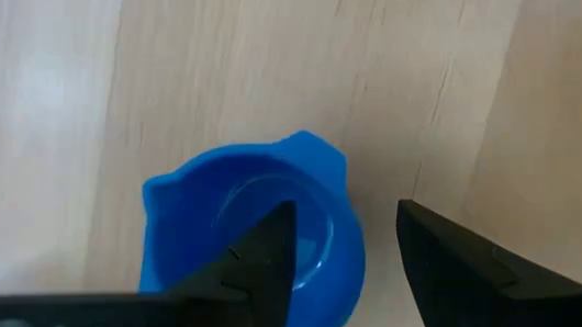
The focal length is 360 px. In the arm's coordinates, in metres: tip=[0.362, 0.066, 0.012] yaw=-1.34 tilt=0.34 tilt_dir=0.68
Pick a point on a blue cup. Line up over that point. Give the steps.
Blue cup: at (208, 200)
Where the gripper would land: (355, 207)
Error right in the image ≈ -0.047 m
Error up in the image ≈ 0.005 m
Image right, in the arm's axes = (cos(yaw), sin(yaw)) = (cos(-1.34), sin(-1.34)) = (0.229, -0.973)
Image up, in the arm's axes = (-sin(yaw), cos(yaw)) = (0.973, 0.229)
Move = error right × image right + error up × image up = -0.047 × (0.229, -0.973) + 0.005 × (0.973, 0.229) = (-0.006, 0.047) m
Target = tip + move = (0.362, 0.066) + (-0.006, 0.047) = (0.356, 0.113) m
Distance to move = √((-0.006)² + 0.047²) = 0.047 m
Lined up to begin with (within 0.02 m)? 0.047 ≥ 0.02, so no
